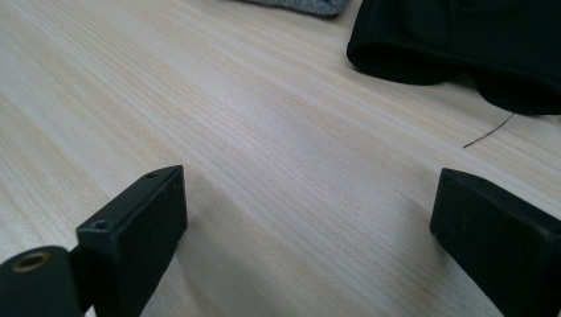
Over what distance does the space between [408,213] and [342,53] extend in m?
0.082

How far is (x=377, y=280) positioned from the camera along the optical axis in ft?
0.302

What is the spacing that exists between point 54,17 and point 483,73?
21.7cm

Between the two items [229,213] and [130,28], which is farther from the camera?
[130,28]

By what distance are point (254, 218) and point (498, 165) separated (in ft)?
0.315

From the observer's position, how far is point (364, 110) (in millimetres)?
124

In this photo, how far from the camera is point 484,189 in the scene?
0.226 feet

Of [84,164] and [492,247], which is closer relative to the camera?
[492,247]

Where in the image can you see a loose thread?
(494,132)

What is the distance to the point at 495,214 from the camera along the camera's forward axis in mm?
62

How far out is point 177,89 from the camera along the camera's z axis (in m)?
0.130

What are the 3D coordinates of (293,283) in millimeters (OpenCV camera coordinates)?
(4, 40, 92)

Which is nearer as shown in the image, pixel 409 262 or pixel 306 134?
pixel 409 262

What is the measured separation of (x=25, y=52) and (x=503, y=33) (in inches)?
8.71

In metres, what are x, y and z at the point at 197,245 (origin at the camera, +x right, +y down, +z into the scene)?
(-0.028, 0.030, 0.098)

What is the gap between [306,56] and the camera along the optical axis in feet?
0.459

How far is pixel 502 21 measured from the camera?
0.123 m

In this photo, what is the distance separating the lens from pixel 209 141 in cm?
11.7
